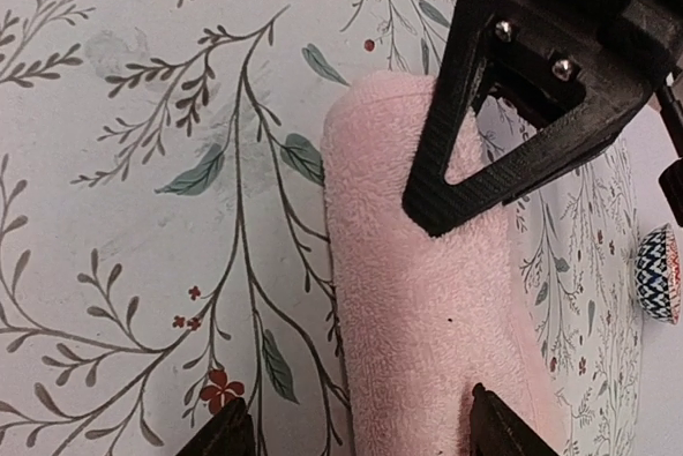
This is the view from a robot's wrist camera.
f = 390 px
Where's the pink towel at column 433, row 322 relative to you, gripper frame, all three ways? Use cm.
right 2.0 cm, then up 1.5 cm, then forward 1.9 cm

